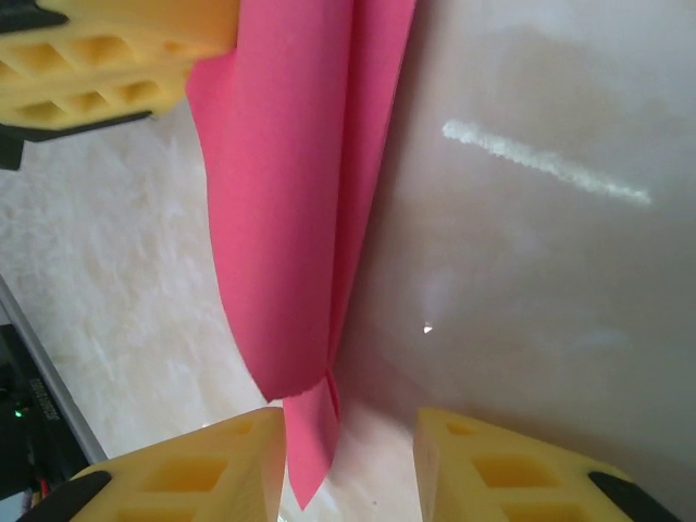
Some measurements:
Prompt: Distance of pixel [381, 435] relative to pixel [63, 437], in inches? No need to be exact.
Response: 10 in

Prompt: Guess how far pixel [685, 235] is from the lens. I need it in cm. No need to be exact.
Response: 6 cm

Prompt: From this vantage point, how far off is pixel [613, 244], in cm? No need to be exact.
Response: 7 cm

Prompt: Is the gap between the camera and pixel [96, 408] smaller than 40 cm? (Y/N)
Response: Y

